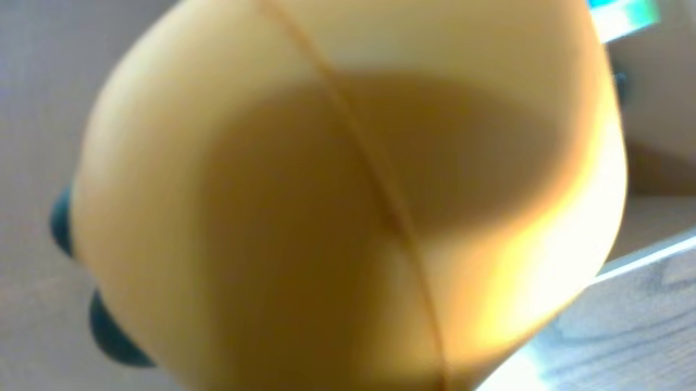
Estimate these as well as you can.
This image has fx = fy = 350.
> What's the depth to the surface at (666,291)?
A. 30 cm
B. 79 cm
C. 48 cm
A.
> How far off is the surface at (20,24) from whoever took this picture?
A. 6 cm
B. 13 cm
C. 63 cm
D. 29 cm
D.
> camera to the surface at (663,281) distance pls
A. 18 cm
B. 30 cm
B.
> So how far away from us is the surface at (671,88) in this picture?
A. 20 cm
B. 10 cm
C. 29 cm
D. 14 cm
C.
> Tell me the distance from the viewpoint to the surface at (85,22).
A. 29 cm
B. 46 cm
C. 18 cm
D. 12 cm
A.
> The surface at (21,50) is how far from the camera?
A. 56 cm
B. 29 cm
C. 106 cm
B.
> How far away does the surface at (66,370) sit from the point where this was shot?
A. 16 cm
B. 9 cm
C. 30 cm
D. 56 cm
C.
